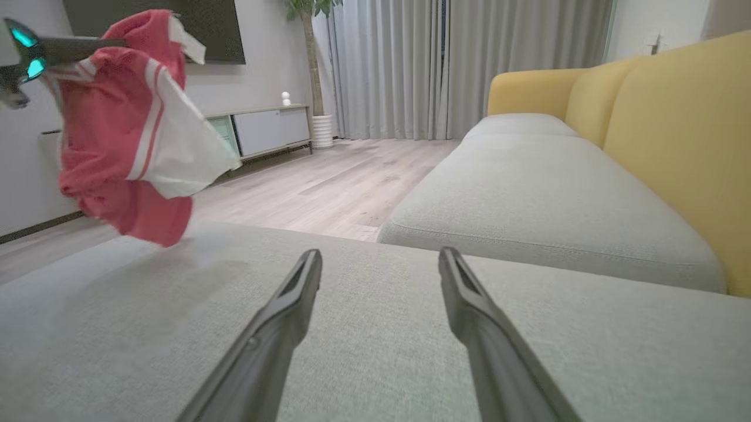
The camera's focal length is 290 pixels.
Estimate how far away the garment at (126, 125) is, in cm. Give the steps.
Physical size ≈ 21.9 cm
Endpoints: (94, 54), (178, 239)
Apparent size = √((178 - 94)² + (239 - 54)²) = 203 px
Distance from the camera = focal length · physical size / apparent size = 290 · 21.9 / 203 = 31.3 cm
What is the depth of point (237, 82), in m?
2.586
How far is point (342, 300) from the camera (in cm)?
27.7
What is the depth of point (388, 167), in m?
2.372
